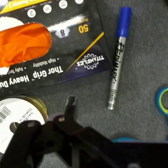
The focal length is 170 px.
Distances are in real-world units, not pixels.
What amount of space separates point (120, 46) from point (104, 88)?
0.239ft

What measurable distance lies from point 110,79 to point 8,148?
0.675 ft

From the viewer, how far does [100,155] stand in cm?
7.7

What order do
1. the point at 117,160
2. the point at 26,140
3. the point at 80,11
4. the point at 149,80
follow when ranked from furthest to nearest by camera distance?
the point at 149,80 > the point at 80,11 > the point at 26,140 > the point at 117,160

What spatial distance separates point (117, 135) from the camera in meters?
0.295

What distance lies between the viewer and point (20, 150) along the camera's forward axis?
0.286 feet

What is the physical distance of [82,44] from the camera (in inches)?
8.73

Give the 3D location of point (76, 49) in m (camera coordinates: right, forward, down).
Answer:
(-0.010, 0.223, -0.045)

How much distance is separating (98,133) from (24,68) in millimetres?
170

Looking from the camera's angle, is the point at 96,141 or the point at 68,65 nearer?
the point at 96,141

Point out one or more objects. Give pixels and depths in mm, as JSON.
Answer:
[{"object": "marker", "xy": [117, 60], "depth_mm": 265}, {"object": "box", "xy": [24, 52], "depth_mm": 225}, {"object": "cloth", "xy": [153, 49], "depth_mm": 272}]

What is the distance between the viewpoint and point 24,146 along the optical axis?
0.090 m

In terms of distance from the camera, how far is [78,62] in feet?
0.741

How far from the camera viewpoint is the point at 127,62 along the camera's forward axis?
0.278m

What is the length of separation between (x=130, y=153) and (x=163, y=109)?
221 mm

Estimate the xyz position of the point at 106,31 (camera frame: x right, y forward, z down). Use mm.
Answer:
(36, 274, -85)

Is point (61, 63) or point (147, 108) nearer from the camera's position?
point (61, 63)

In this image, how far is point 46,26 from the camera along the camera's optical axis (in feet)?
0.727
